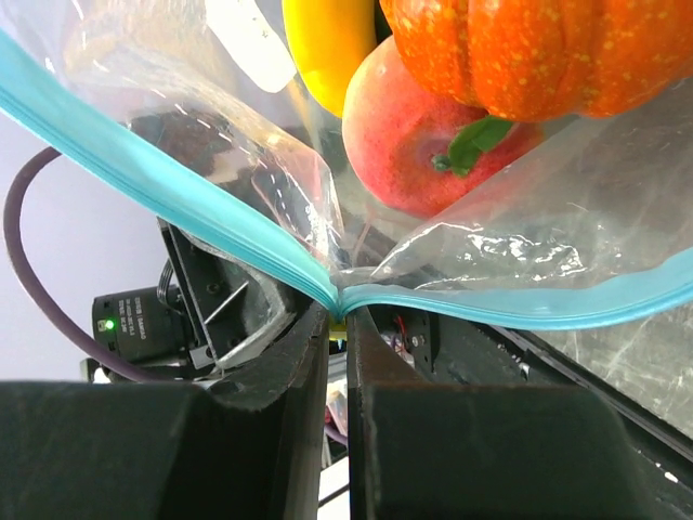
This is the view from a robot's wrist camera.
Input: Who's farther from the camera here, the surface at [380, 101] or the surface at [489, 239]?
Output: surface at [489, 239]
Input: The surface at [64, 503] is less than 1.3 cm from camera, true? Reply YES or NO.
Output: NO.
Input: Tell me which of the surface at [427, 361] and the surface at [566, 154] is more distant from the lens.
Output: surface at [427, 361]
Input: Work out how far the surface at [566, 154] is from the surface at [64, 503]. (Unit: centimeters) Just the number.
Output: 22.3
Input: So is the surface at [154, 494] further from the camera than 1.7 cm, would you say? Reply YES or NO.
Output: YES.
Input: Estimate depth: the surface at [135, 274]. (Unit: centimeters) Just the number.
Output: 67.8
